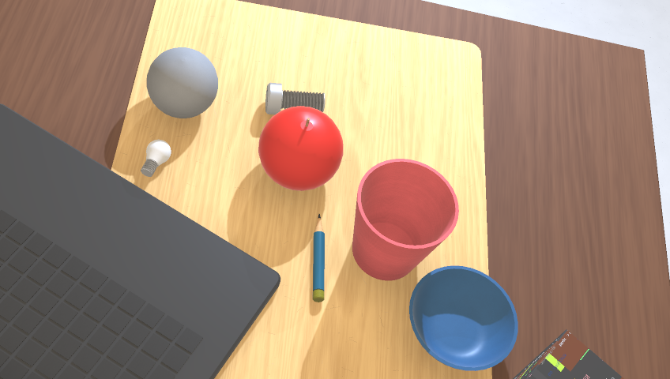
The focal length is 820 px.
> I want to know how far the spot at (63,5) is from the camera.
84.2cm
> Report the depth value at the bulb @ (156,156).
74.3cm
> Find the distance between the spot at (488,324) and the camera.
72.6cm
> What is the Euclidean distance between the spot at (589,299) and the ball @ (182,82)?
42.8cm
